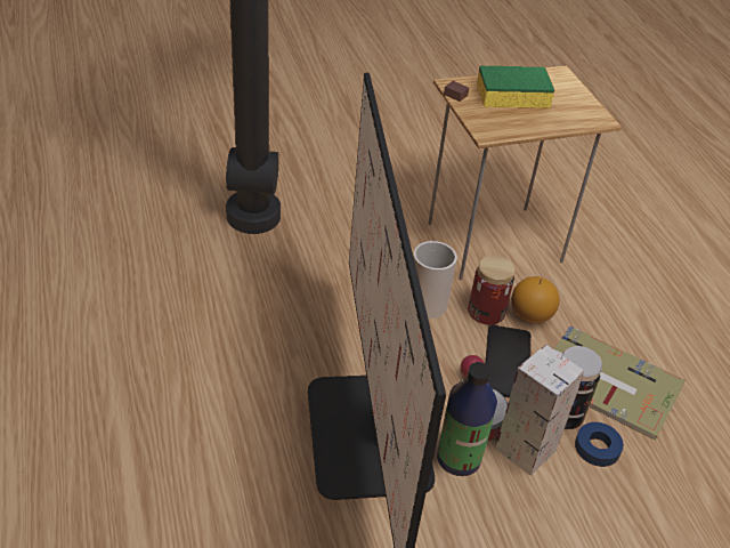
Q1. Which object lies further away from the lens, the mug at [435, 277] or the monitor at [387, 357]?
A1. The mug.

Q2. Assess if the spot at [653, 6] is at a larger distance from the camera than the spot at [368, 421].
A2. Yes.

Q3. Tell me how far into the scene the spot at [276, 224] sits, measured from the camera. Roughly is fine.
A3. ~6 feet.

